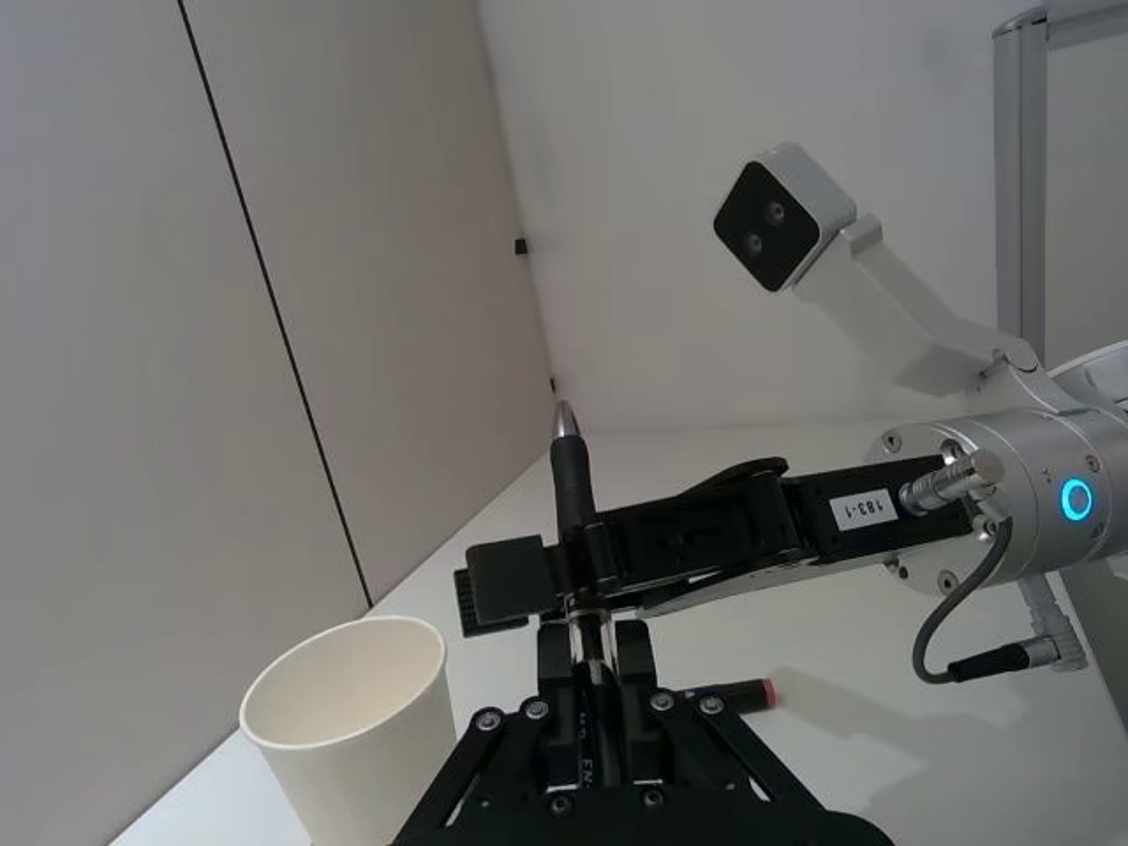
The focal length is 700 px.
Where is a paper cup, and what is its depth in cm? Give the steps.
Pixel: (374, 765)
Edge pixels: (281, 783), (444, 680)
Apparent size = sqrt((444 - 281)^2 + (783 - 680)^2) = 193 px
True size: about 7.4 cm
Depth = focal length * true size / apparent size = 700 * 7.4 / 193 = 26.8 cm
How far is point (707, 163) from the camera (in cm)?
72.9
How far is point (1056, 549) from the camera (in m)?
0.22
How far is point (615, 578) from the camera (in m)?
0.17
